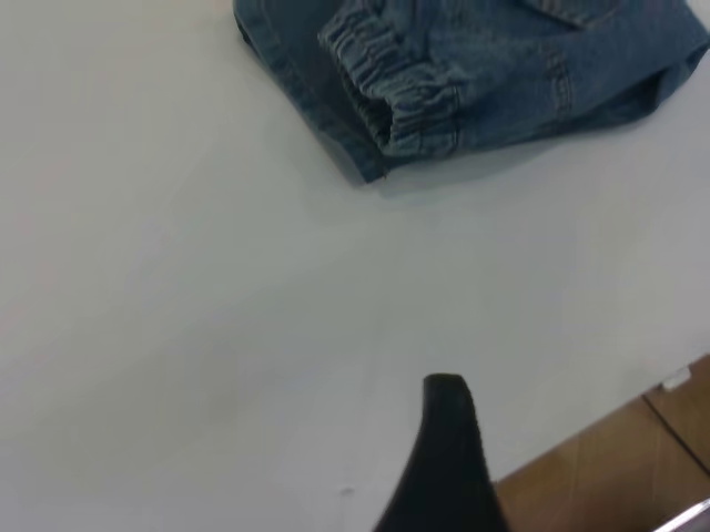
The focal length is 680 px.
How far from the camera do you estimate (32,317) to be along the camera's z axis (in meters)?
0.424

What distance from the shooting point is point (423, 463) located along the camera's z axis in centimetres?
9.5

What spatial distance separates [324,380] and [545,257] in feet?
0.553

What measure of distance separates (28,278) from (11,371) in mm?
60

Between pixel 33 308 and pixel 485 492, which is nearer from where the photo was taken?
pixel 485 492

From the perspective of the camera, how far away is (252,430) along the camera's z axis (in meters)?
0.402

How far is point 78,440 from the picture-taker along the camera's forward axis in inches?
15.62

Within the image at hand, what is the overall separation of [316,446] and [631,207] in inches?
10.57

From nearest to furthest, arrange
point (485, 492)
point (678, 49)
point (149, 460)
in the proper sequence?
1. point (485, 492)
2. point (149, 460)
3. point (678, 49)

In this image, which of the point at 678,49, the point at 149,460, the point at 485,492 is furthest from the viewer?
the point at 678,49

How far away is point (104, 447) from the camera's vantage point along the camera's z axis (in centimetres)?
39.6

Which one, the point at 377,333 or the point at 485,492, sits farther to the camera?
the point at 377,333

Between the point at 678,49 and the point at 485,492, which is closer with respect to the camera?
the point at 485,492

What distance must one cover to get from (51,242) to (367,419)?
234mm

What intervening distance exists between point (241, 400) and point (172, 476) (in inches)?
2.21

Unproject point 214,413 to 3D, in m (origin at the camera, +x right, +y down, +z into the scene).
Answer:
(-0.088, 0.084, 0.405)

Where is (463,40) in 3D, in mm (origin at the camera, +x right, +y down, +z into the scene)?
(65, -150, 439)

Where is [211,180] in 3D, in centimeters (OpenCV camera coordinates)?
(-10.3, -6.4, 46.6)

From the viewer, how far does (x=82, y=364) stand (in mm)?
414

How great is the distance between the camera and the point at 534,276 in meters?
0.449

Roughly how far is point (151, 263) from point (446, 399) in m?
0.361

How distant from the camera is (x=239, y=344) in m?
0.422

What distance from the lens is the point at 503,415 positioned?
1.353 ft
